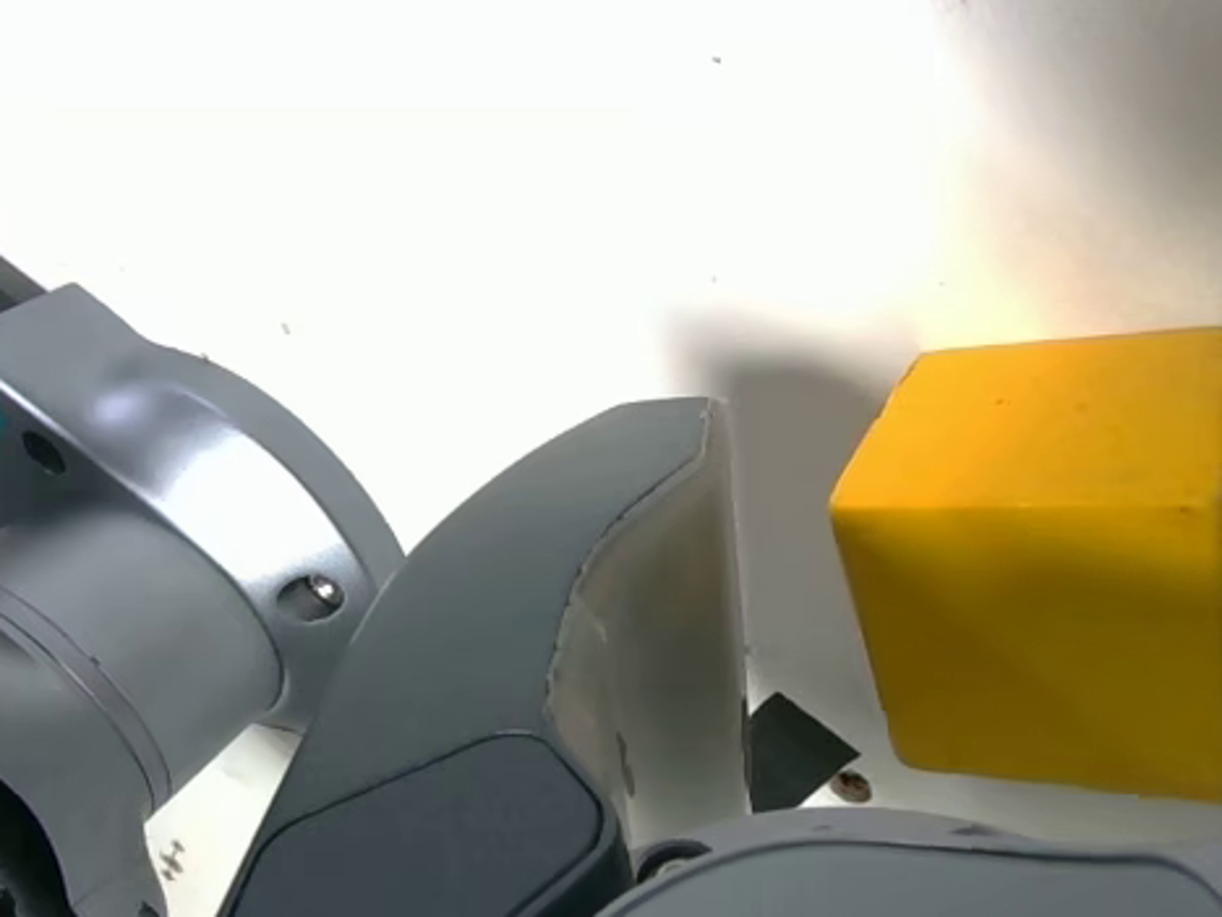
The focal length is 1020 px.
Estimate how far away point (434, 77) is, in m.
0.152
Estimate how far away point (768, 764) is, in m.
0.207
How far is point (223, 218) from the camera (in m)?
0.189
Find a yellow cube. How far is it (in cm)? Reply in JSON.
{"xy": [1037, 513], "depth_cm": 10.2}
